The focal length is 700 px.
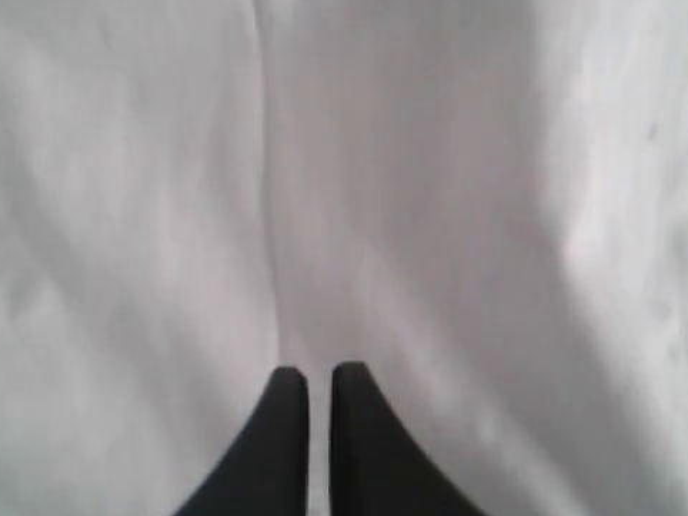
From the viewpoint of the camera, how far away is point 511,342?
0.557ft

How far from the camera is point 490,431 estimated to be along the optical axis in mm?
173

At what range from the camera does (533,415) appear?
17.1cm

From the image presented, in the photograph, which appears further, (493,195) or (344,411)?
(493,195)

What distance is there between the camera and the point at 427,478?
0.275ft

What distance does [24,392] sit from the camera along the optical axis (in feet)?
0.586

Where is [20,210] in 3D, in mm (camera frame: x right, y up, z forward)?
(-85, 13, 182)

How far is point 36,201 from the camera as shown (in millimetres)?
181

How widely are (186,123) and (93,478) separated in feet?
0.305

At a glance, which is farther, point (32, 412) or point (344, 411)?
point (32, 412)

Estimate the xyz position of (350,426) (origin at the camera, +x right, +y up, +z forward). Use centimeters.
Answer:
(0.1, -2.2, 9.5)

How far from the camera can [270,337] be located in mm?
175

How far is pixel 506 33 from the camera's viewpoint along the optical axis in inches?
6.39

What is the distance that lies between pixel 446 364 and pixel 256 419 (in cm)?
8.4

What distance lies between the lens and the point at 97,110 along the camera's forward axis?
0.184m

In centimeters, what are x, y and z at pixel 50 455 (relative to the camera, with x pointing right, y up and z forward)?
(-7.3, -4.9, 17.6)

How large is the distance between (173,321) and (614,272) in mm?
107

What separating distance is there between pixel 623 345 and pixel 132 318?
119mm

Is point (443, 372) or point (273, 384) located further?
point (443, 372)

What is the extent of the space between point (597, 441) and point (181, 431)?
9.9cm

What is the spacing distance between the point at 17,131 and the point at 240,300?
7.4 centimetres
